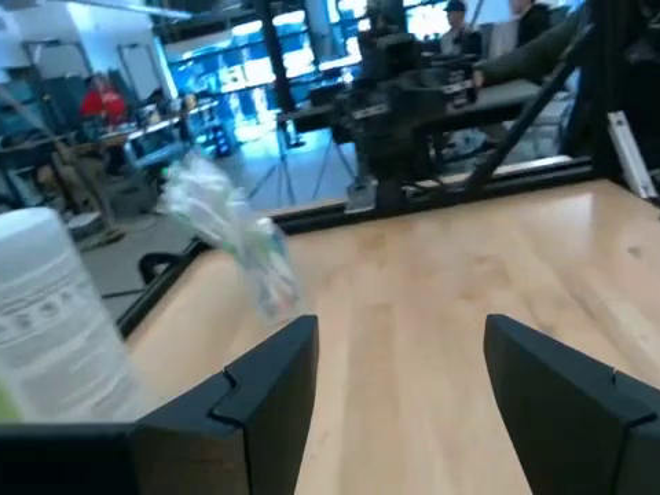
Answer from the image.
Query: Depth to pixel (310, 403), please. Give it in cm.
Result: 9.5 cm
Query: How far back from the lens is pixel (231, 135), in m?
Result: 5.292 m
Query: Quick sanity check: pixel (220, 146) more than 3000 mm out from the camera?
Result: yep
